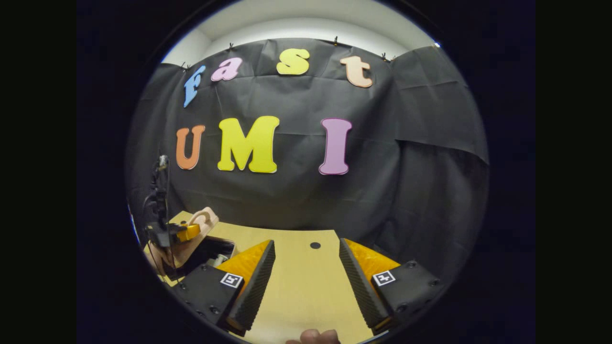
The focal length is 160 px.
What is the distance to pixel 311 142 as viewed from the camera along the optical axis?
31.08 inches

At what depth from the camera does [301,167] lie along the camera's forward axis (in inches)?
32.39

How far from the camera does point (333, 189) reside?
87.4 centimetres

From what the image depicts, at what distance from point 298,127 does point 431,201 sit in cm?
86.3

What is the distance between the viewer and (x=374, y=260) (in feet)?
0.322

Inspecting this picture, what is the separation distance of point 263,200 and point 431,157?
100.4cm

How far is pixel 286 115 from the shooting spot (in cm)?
76.2

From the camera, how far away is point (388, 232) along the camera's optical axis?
0.934 metres

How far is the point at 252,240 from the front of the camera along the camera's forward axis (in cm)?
78.0

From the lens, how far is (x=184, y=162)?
0.822 meters

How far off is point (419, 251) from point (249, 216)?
3.552 feet

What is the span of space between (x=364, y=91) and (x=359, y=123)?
247 mm

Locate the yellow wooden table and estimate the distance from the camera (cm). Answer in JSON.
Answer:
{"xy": [306, 286], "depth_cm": 49.3}

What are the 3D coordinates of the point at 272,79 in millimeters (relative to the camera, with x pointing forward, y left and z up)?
(702, 173, 708)

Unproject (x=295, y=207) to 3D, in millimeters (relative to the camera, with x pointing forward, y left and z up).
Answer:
(898, 39, -131)
